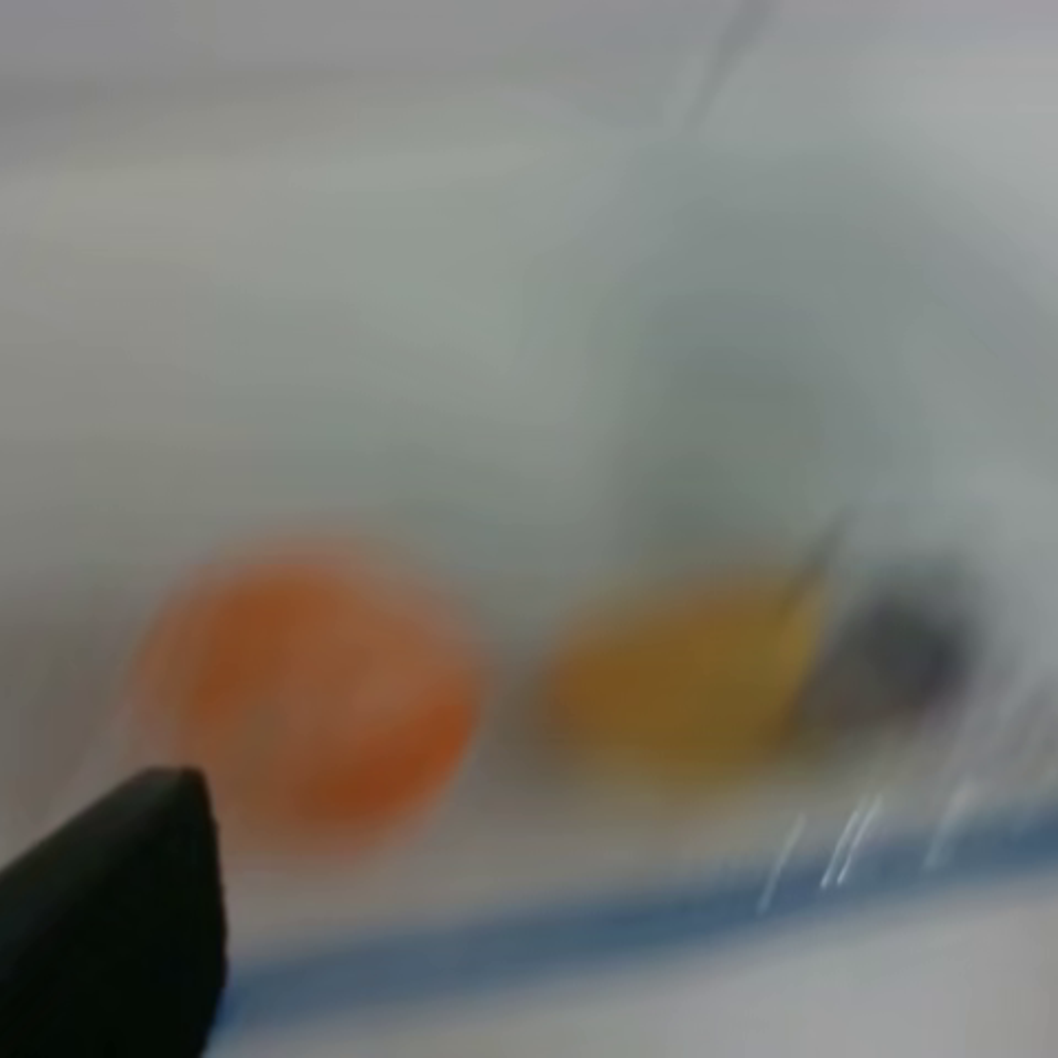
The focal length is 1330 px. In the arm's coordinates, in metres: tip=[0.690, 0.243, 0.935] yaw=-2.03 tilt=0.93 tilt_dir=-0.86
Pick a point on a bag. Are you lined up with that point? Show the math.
Bag: at (662, 441)
Going straight down, the gripper lands at: (214, 1032)
Gap right in the image ≈ 0.112 m
Gap up in the image ≈ 0.173 m
Image right, in the arm's axes = (cos(yaw), sin(yaw)) = (cos(-2.03), sin(-2.03)) = (-0.443, -0.896)
Image up, in the arm's axes = (-sin(yaw), cos(yaw)) = (0.896, -0.443)
Move = gap right · image right + gap up · image up = 0.112 · (-0.443, -0.896) + 0.173 · (0.896, -0.443) = (0.105, -0.177) m
Target = tip + move = (0.690, 0.243) + (0.105, -0.177) = (0.795, 0.066) m
Length of the move = √(0.105² + (-0.177)²) = 0.206 m
Lined up (within 0.02 m)? 0.206 ≥ 0.02, so no
